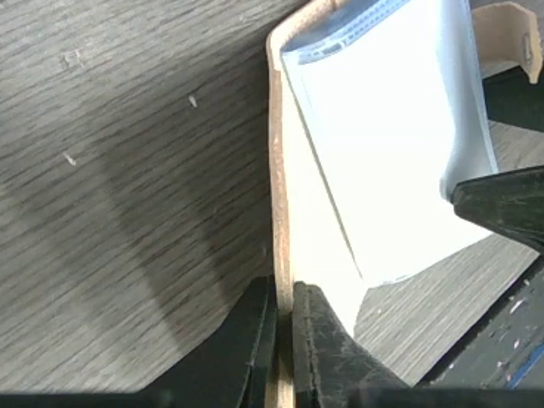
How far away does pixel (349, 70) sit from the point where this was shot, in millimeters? 182 millimeters.
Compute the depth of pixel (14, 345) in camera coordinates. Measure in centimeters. 15.0 centimeters.
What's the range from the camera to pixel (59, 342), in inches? 6.2 inches.
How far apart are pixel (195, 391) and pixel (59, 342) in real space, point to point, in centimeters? 8.8 centimeters.
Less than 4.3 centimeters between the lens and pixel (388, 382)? No.
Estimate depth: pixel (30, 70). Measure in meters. 0.135 meters.
